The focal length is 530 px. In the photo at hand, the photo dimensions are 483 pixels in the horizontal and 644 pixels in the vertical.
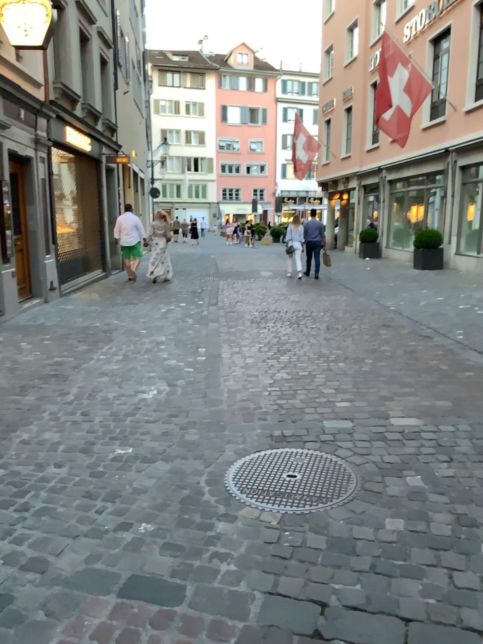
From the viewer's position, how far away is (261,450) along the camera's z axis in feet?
10.6

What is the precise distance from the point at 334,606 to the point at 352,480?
98cm

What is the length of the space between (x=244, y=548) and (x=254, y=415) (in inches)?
64.1

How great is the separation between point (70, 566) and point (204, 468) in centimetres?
100

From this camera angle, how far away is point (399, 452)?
10.2 ft

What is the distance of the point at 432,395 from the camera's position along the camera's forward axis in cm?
415

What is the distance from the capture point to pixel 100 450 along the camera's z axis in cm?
319

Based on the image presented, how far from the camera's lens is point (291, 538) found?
2.29 metres

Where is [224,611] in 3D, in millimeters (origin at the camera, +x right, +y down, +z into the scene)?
(-58, 1034, 1855)

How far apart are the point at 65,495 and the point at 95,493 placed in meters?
0.15

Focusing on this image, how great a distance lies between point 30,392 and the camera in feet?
13.8

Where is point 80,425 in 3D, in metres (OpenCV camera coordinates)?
(-1.07, 0.74, 3.56)

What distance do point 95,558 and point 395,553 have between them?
4.02 ft

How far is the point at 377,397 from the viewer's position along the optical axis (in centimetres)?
409

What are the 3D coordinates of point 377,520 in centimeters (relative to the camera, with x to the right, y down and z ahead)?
(62, 94, 242)

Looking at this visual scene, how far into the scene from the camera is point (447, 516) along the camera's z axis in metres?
2.45

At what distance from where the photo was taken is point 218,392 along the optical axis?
14.3 feet
